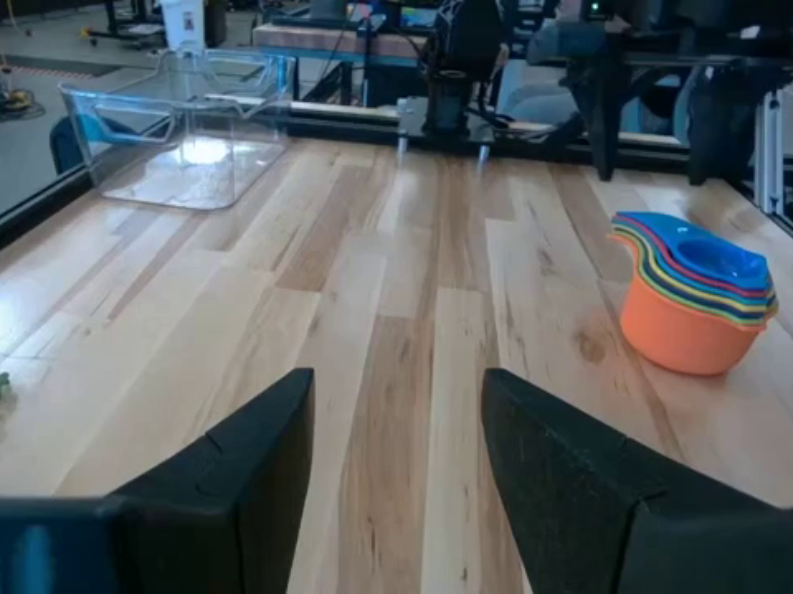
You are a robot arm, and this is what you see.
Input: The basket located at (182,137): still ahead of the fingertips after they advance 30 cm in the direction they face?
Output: yes
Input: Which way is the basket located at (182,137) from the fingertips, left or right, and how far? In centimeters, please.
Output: Around 17.2 cm left.
